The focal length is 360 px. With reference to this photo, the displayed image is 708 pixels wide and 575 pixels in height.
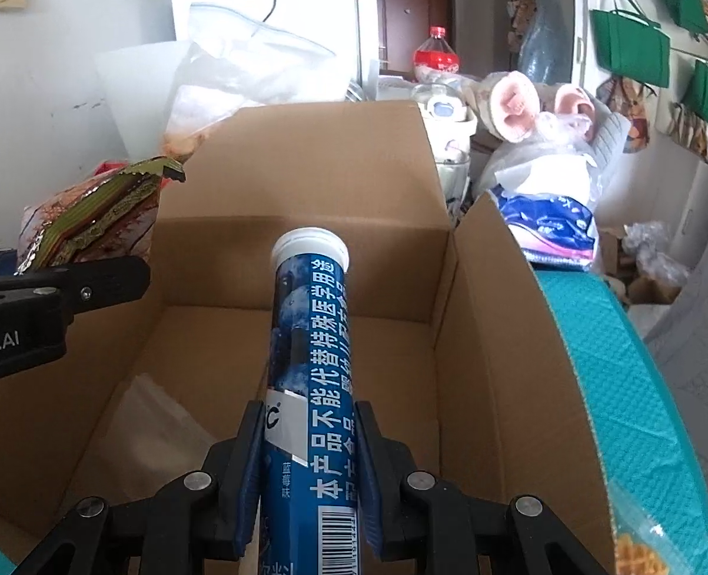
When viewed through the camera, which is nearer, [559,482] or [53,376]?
[559,482]

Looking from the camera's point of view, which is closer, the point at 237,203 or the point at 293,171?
the point at 237,203

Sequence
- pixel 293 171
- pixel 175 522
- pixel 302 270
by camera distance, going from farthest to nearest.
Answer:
pixel 293 171, pixel 302 270, pixel 175 522

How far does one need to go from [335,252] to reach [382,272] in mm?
118

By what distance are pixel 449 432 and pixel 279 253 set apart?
0.134m

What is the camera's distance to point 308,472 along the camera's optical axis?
0.084 metres

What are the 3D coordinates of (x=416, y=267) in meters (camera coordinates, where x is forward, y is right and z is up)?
(0.253, 0.044, 0.014)

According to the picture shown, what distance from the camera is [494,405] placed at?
129mm

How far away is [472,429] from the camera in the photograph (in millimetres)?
149

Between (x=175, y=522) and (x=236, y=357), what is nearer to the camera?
(x=175, y=522)

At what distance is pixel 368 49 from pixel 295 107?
1.776 ft

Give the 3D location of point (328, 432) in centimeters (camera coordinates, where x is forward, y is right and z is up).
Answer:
(9.3, -0.6, -3.9)

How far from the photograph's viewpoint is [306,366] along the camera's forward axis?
105mm

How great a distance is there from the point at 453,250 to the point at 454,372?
2.99 inches

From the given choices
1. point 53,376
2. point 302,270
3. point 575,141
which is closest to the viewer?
point 302,270

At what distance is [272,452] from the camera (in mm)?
89

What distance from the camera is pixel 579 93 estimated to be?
1.235 feet

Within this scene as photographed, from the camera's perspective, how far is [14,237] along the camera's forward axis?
363mm

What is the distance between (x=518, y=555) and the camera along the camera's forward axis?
0.169 feet

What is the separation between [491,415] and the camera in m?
0.129

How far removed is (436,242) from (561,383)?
151mm

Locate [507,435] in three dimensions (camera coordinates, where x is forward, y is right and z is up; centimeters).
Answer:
(11.5, 5.7, -5.2)

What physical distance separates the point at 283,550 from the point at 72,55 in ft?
2.608
